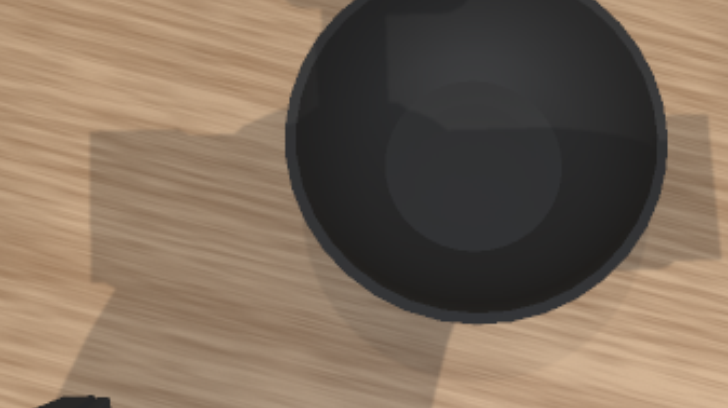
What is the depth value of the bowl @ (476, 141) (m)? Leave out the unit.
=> 0.261
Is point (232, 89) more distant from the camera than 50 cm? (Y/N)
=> N.
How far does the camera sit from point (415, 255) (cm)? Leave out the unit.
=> 24.9
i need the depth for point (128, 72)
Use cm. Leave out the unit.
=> 28.2
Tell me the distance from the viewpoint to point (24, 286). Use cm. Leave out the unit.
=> 26.9
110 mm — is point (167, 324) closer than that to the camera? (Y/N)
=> N.
